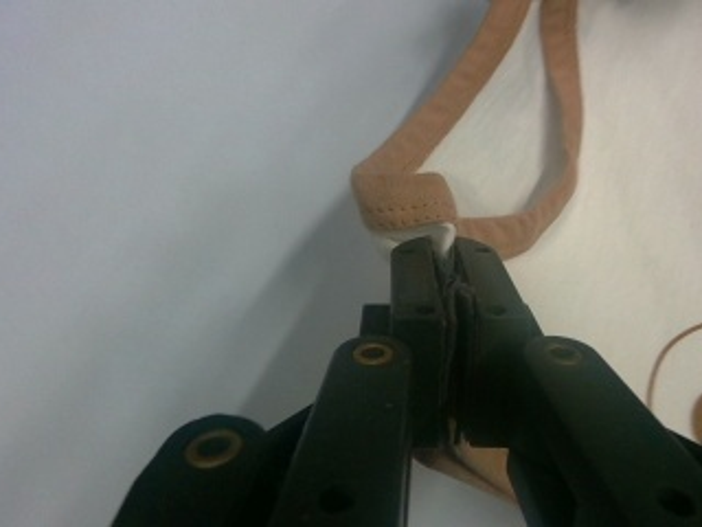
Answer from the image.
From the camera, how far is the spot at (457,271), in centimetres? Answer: I'd estimate 10.3 centimetres.
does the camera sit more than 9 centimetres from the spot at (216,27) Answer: yes
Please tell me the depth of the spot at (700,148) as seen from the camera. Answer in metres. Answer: 0.167 metres, roughly.
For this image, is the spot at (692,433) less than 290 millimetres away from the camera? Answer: yes
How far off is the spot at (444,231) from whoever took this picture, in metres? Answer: Its depth is about 0.122 metres.
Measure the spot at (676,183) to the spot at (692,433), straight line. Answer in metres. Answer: Estimated: 0.087 metres.
